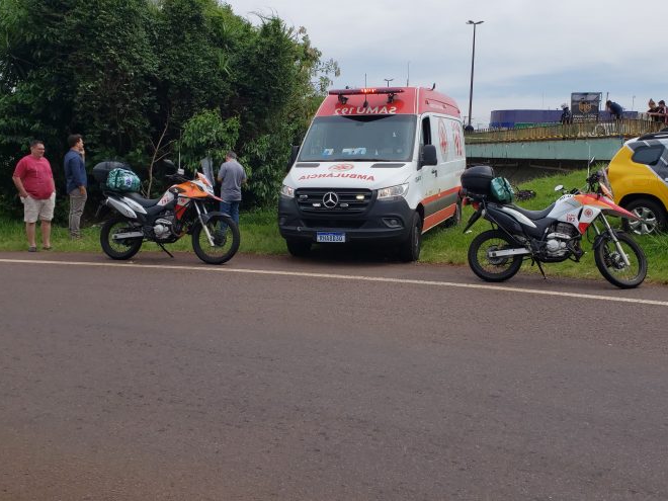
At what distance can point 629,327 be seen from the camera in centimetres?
677

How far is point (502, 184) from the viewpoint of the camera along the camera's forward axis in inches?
375

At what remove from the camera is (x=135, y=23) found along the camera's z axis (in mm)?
15536

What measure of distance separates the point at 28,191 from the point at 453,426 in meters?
10.0

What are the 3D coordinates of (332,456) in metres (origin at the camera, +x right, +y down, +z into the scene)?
(-0.01, 1.10, 4.22)

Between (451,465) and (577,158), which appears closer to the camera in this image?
(451,465)

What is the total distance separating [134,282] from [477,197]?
167 inches

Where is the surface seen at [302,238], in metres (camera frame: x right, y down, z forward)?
(-0.44, -0.17, 11.05)

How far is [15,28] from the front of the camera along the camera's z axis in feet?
50.8

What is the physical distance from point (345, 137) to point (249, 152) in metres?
5.53

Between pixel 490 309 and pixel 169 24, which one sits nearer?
pixel 490 309

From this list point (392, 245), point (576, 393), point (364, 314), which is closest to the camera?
point (576, 393)

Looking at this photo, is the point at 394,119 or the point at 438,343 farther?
the point at 394,119

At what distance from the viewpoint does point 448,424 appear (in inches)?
181

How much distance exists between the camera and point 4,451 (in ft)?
14.6

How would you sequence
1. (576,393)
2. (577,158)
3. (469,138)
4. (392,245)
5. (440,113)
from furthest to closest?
1. (469,138)
2. (577,158)
3. (440,113)
4. (392,245)
5. (576,393)

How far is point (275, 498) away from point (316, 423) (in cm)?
89

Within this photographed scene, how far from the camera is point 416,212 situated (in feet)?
37.0

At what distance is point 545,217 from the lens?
9214 millimetres

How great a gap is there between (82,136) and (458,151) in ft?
24.5

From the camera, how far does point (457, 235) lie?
13141mm

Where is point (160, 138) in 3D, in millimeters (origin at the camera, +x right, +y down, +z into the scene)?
(-3633, -2357, 16768)

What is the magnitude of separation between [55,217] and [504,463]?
14.2 m
